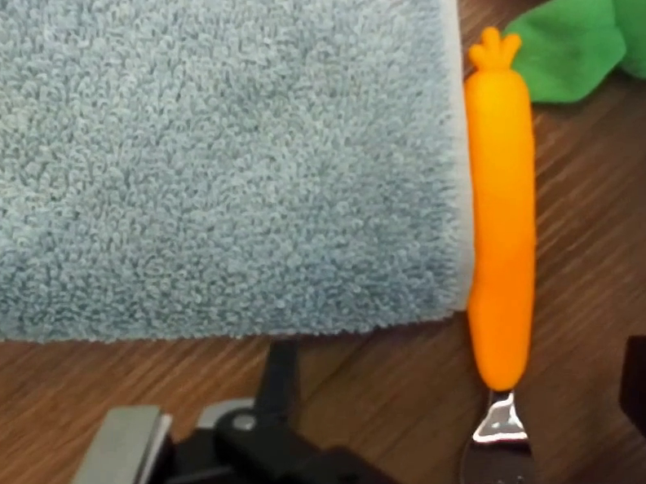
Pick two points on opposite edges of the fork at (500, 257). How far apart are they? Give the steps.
True size ≈ 1.8 cm
Endpoints: (475, 257), (535, 258)
Size in pixels = √((535 − 475)² + (258 − 257)²) = 60 px
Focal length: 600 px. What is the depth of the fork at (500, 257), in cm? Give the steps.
Distance from the camera = focal length × true size / size in pixels = 600 × 1.8 / 60 = 18.0 cm
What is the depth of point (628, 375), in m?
0.16
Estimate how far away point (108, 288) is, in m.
0.16
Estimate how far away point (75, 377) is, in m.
0.18
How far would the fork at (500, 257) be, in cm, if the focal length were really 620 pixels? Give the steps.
Distance from the camera = focal length × true size / size in pixels = 620 × 1.8 / 60 = 18.6 cm
